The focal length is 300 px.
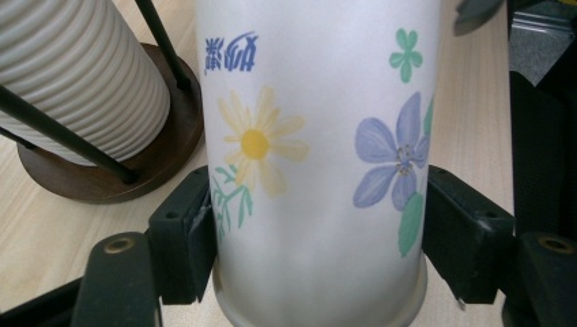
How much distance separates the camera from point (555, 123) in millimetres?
256

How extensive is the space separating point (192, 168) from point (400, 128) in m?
0.146

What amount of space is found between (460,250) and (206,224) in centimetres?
5.7

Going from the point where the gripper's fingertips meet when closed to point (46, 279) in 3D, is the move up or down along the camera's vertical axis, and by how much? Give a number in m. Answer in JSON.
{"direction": "down", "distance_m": 0.053}

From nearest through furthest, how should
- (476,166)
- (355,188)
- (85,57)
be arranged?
(355,188) < (85,57) < (476,166)

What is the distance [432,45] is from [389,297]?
0.050 meters

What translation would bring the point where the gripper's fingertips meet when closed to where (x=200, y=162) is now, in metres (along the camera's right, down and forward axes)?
(-0.062, -0.008, 0.063)

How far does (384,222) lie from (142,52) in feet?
0.486

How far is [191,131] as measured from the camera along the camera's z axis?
0.172 m

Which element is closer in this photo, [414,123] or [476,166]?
[414,123]

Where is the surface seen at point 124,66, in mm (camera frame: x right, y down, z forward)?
(-74, -44, 132)

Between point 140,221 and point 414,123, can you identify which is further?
point 140,221

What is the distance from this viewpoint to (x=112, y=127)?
14.0cm

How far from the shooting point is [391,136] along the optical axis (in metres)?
0.051

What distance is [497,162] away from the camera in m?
0.180

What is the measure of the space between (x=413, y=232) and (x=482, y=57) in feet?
0.690

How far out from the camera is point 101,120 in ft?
0.437

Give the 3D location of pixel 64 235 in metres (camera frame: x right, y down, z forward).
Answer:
(-0.122, 0.039, 0.160)

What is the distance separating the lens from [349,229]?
0.053 m

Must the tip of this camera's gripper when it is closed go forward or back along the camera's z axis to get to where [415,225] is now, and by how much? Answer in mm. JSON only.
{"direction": "back", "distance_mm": 53}

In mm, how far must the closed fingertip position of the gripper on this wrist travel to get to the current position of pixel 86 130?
104

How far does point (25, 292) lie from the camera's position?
0.149 metres

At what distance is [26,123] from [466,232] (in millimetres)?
133

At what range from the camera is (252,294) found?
0.201 feet

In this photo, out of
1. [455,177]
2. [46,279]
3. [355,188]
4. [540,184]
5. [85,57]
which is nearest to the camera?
[355,188]

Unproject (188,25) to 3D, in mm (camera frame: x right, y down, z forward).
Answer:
(-75, -103, 218)

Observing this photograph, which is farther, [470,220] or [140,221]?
[140,221]
